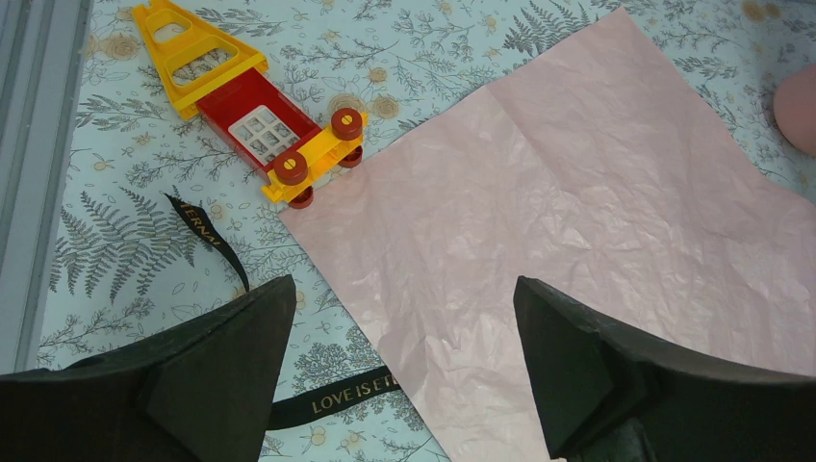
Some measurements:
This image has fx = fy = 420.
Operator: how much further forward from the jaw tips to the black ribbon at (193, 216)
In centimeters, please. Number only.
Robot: 16.4
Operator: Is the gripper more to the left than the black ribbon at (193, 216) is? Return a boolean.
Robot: false
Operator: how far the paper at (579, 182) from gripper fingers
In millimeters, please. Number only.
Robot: 375
